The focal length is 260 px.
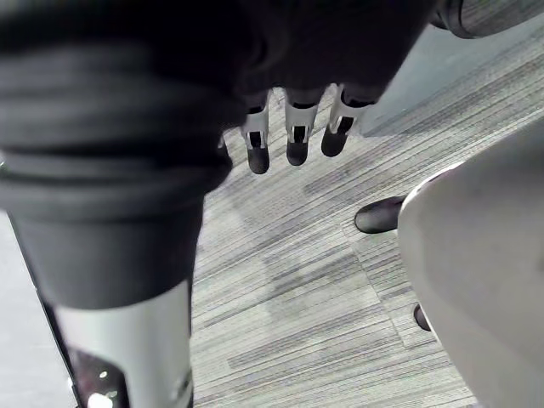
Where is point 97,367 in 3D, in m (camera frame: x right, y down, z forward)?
(-0.040, 0.037, 0.060)

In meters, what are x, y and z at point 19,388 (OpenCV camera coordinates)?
(-0.744, 0.535, 0.753)

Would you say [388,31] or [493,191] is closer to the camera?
[388,31]

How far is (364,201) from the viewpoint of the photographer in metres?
0.596

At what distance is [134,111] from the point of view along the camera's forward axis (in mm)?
45

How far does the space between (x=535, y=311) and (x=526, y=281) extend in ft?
0.049

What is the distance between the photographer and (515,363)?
13.3cm

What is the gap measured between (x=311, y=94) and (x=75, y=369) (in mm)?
124

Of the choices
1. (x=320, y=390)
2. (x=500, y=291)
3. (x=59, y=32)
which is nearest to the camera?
(x=59, y=32)

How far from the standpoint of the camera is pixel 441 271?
16.4cm

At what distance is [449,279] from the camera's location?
0.159m

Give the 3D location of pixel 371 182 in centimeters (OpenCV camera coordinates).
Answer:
(24.1, -6.9, 58.8)

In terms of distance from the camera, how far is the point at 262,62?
59mm

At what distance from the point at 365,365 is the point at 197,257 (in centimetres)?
52.7

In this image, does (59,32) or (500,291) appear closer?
(59,32)

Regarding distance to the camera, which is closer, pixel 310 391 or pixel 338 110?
pixel 338 110

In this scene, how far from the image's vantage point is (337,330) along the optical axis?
63.7 cm

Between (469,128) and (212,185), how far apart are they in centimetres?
65.3

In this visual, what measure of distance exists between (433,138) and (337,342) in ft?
1.711

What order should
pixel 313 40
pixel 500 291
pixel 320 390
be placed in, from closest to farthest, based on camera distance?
pixel 313 40 < pixel 500 291 < pixel 320 390

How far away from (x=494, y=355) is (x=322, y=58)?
0.184 m

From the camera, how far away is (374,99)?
0.108m

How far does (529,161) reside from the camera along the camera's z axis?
12.6cm
